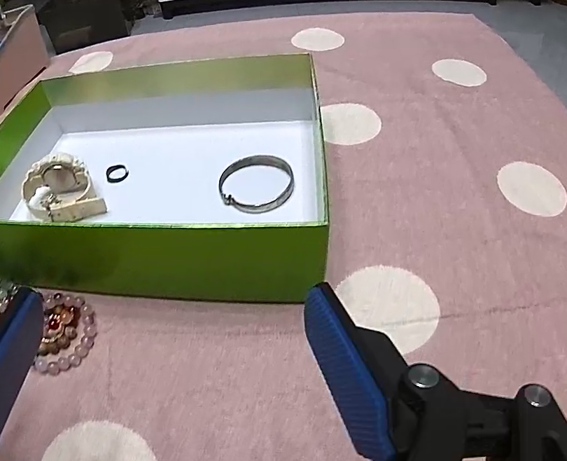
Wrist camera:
[request] What's the camera depth reading for the surface at [521, 37]? [mm]
[reply] It's roughly 1544 mm from the lens.
[request] Which object, the surface at [278, 382] or the surface at [36, 157], has more distance to the camera?
[reply] The more distant is the surface at [36, 157].
[request] Say which is nearer to the lens: the surface at [121, 307] or the surface at [255, 172].
[reply] It looks like the surface at [121, 307] is nearer.
[request] Could you estimate how far the surface at [474, 338] is from the camera? [mm]
[reply] Approximately 253 mm.
[request] How far back from the lens is the surface at [75, 115]? [mm]
[reply] Close to 399 mm.
[request] How long would a straight line from the surface at [255, 172] to the surface at [278, 382] be? [mm]
[reply] roughly 183 mm
